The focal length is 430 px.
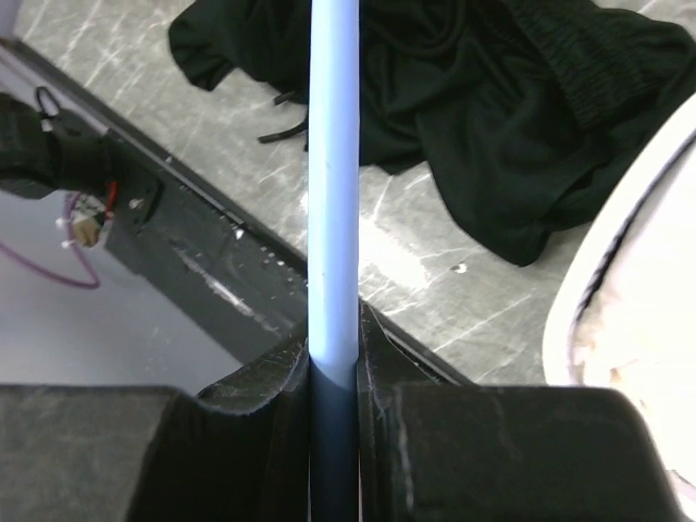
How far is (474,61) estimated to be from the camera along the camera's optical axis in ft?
0.938

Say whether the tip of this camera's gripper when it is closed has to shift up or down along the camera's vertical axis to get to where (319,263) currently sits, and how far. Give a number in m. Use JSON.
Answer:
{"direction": "up", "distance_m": 0.017}

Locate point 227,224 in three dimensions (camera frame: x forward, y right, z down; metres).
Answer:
(0.444, -0.134, -0.036)

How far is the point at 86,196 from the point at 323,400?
0.555 m

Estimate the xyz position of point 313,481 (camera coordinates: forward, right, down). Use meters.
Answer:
(0.093, -0.009, 0.049)

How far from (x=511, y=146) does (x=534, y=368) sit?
17.3 centimetres

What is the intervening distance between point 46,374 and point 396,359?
2.175 ft

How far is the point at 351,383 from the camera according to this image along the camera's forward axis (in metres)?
0.093

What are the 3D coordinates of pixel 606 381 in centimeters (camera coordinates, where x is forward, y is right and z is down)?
(25.9, 15.3, 7.5)

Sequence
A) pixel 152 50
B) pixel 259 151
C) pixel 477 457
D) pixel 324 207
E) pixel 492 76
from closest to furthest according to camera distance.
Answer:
pixel 477 457
pixel 324 207
pixel 492 76
pixel 259 151
pixel 152 50

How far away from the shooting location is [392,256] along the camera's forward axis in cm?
37.4

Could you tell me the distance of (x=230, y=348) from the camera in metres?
0.446

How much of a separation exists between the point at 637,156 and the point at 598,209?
0.036 meters

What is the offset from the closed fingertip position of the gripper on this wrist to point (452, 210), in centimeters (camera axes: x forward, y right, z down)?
(16.0, 7.5, -5.4)

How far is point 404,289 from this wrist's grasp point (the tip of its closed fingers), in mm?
227

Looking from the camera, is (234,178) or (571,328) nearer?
(571,328)

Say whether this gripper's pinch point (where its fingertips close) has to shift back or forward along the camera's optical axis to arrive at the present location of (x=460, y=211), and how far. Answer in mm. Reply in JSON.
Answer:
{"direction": "forward", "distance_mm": 154}

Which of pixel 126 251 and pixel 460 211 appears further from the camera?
pixel 126 251

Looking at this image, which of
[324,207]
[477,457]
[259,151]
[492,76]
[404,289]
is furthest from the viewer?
[259,151]

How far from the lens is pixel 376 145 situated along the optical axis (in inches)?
13.58

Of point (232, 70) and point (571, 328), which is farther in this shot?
point (232, 70)

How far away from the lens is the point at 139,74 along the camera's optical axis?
48.7cm

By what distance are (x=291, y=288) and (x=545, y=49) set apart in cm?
28.5

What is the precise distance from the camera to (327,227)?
9.2 centimetres

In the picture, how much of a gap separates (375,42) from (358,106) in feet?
0.885

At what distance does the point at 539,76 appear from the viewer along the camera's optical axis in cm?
26.9

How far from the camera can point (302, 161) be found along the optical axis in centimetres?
40.5
